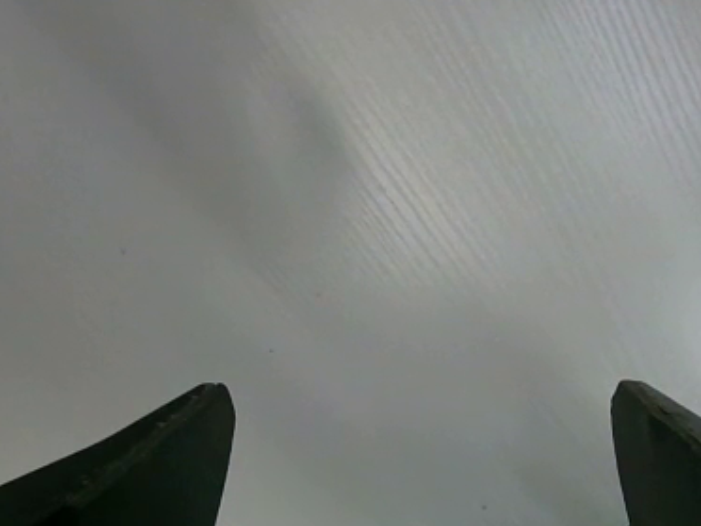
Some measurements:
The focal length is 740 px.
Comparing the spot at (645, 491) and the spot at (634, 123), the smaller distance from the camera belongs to the spot at (645, 491).
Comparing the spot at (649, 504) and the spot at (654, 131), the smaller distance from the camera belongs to the spot at (649, 504).
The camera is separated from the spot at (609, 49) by 29.6 cm.
